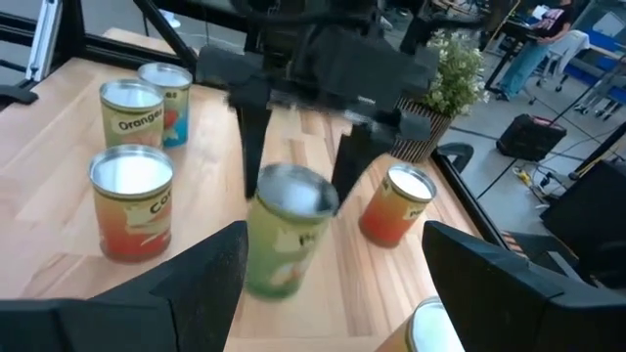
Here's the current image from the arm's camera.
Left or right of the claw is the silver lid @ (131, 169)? left
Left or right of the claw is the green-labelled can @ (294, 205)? left
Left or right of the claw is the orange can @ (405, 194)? right
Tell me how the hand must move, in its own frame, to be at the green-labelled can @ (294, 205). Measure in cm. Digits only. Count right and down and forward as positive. (-2.2, 4.4, 11.1)
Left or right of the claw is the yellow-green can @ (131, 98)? left
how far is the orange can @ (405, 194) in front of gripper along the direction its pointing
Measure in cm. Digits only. 25.5
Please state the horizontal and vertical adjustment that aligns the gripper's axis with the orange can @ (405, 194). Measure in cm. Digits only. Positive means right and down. (10.3, 9.7)
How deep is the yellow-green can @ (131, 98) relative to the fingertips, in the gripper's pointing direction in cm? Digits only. 27.0
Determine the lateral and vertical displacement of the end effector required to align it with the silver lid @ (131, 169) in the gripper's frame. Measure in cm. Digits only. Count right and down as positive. (-17.0, 3.5)
